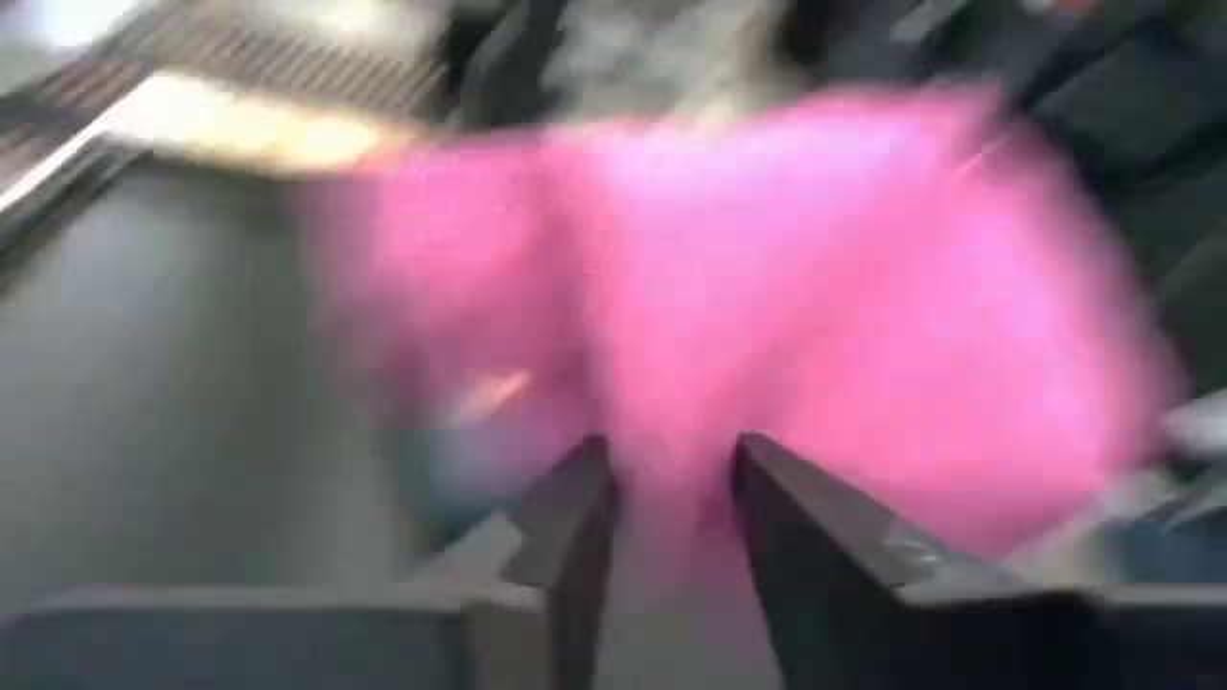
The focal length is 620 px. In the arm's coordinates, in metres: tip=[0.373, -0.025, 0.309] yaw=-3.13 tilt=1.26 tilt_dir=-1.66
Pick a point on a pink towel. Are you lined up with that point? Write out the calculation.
Pink towel: at (829, 276)
Where the gripper would land, going straight down: (676, 459)
Gap right in the picture ≈ 0.022 m
Gap up in the picture ≈ 0.025 m
Picture right, in the arm's axes = (cos(yaw), sin(yaw)) = (cos(-3.13), sin(-3.13)) = (-1.000, -0.012)
Picture up, in the arm's axes = (-sin(yaw), cos(yaw)) = (0.012, -1.000)
Move = gap right × picture right + gap up × picture up = 0.022 × (-1.000, -0.012) + 0.025 × (0.012, -1.000) = (-0.022, -0.025) m
New position = tip + move = (0.373, -0.025) + (-0.022, -0.025) = (0.351, -0.050) m
Distance to move = √((-0.022)² + (-0.025)²) = 0.033 m
Lined up (within 0.02 m)? 0.033 ≥ 0.02, so no
